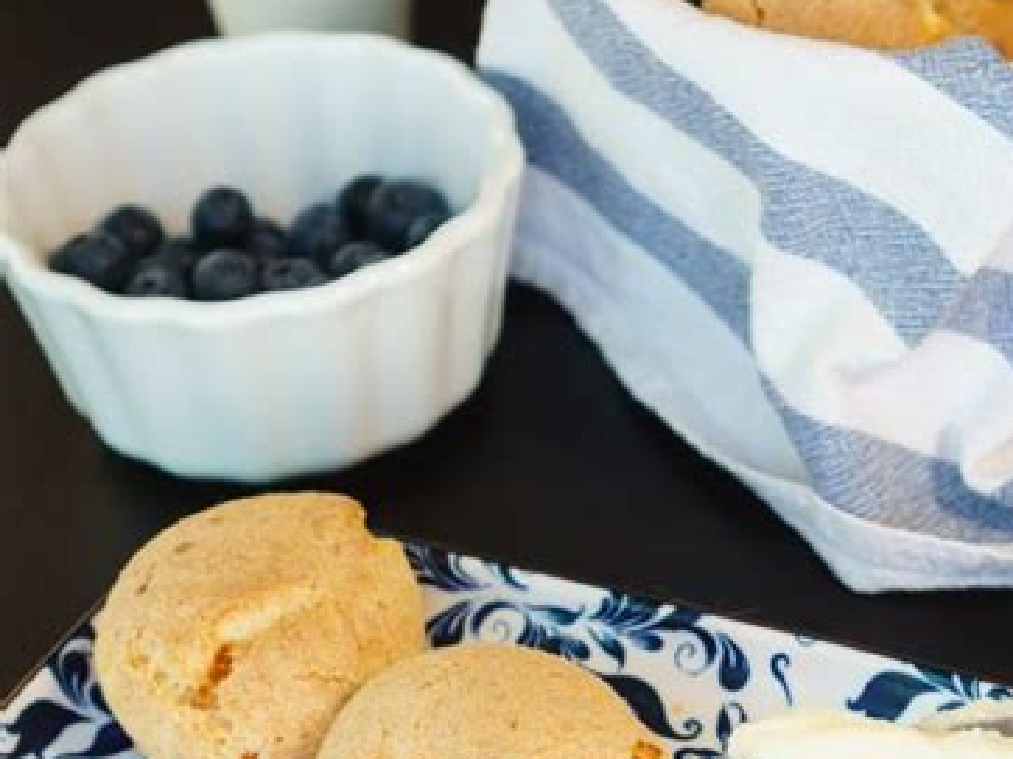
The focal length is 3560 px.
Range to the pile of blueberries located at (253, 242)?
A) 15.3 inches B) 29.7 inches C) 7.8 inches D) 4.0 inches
B) 29.7 inches
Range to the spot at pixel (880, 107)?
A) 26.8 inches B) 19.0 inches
A) 26.8 inches
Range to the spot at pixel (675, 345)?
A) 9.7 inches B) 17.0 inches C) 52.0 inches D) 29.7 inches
D) 29.7 inches
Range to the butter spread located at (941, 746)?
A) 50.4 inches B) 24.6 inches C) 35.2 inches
B) 24.6 inches
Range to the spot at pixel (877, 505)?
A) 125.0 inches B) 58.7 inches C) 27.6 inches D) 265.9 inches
C) 27.6 inches
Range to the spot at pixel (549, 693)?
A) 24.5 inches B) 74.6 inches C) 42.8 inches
A) 24.5 inches
